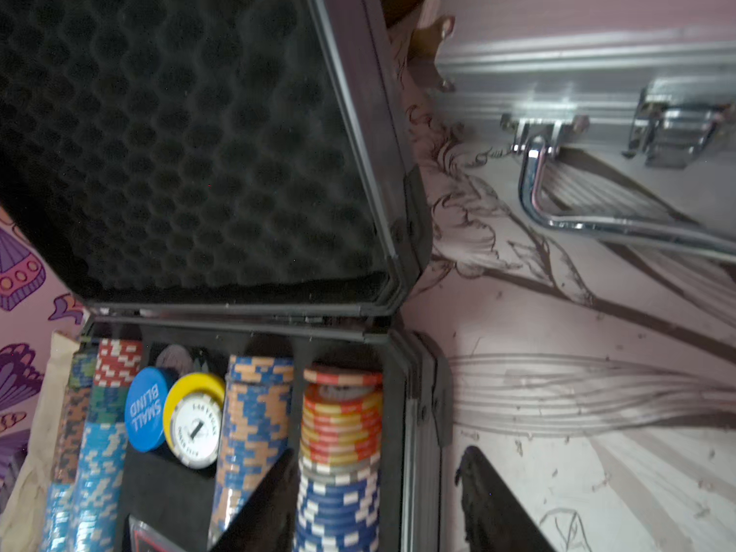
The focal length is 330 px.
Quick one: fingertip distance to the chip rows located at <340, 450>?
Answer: 4.2 cm from the fingertips.
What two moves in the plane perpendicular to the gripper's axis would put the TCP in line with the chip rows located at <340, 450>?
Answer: Move the gripper 1.6 cm left and 2.8 cm down.
